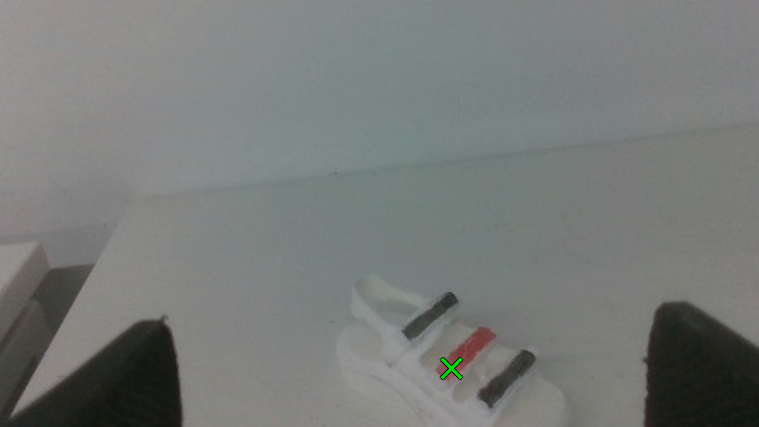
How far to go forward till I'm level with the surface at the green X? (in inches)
About 8.0 inches, forward only.
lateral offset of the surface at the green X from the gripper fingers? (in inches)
My estimate is 1.0 inches right.
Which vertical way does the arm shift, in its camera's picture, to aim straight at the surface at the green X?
Go down.
